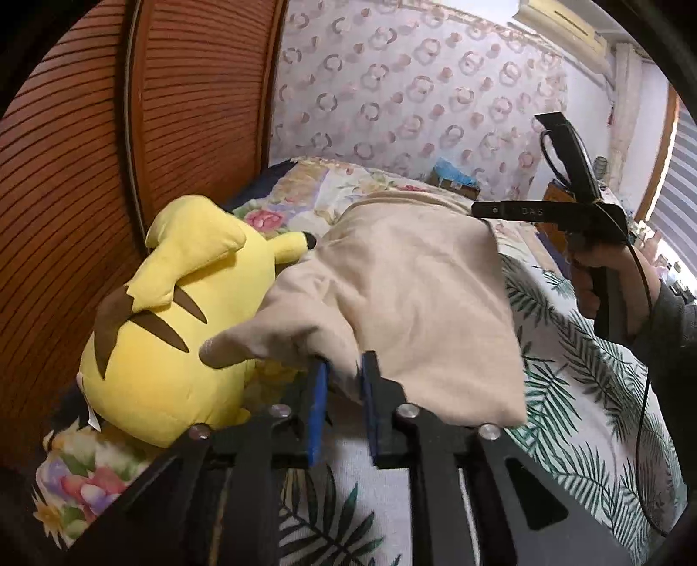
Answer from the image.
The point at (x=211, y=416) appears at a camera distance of 24.2 centimeters.
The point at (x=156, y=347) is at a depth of 21.7 centimeters.
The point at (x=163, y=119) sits 40.3 centimeters from the camera.
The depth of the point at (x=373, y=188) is 109.4 centimeters.
